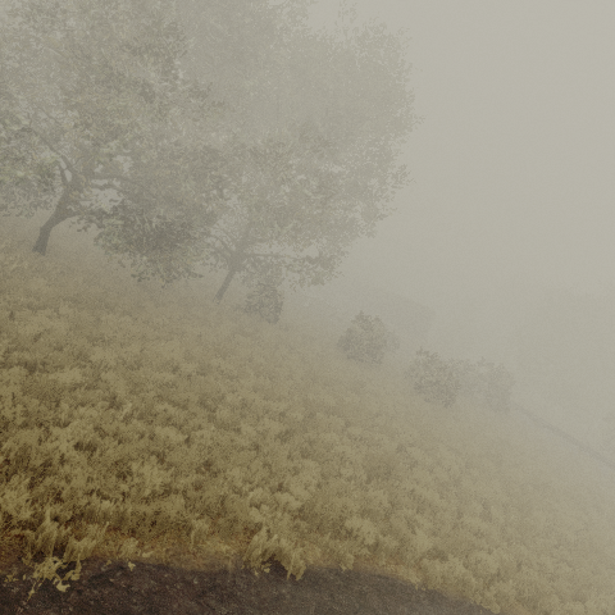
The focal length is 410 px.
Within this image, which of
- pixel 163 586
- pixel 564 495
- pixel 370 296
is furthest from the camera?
pixel 370 296

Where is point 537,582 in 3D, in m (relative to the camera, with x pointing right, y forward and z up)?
(5.00, 8.94, -5.90)

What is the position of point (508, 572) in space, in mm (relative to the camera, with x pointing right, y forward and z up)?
(4411, 9070, -5742)

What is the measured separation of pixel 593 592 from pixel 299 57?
73.3ft

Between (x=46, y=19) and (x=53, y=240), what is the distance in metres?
10.9

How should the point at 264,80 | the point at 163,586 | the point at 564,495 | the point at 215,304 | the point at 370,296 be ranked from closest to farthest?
1. the point at 163,586
2. the point at 564,495
3. the point at 264,80
4. the point at 215,304
5. the point at 370,296

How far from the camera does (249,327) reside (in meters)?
21.8

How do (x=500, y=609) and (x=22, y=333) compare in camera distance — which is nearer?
(x=500, y=609)

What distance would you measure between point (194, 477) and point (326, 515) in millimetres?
2640

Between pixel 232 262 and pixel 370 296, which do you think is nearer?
pixel 232 262

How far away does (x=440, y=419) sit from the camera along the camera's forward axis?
65.4ft

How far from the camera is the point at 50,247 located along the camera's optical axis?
793 inches

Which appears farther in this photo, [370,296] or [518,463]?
[370,296]

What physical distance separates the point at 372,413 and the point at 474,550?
24.4ft

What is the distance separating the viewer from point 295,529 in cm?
757

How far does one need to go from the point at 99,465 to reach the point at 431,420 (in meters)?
15.3

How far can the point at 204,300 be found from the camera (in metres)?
22.7

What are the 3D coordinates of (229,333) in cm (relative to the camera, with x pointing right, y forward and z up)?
(-346, 1923, -113)

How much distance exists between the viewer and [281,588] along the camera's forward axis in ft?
22.4

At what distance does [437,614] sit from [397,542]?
134 cm

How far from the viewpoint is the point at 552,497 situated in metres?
15.4
